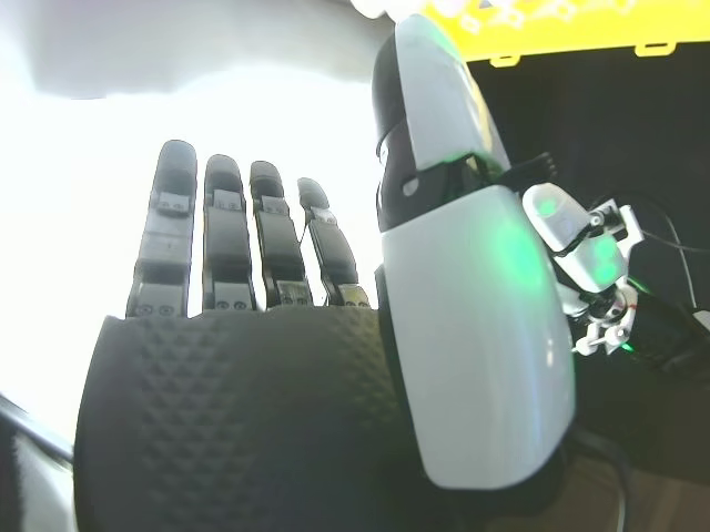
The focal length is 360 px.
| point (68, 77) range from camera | 12 in. |
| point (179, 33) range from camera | 13 in. |
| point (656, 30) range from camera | 10 in. |
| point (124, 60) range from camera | 13 in. |
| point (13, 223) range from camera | 12 in. |
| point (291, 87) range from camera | 17 in. |
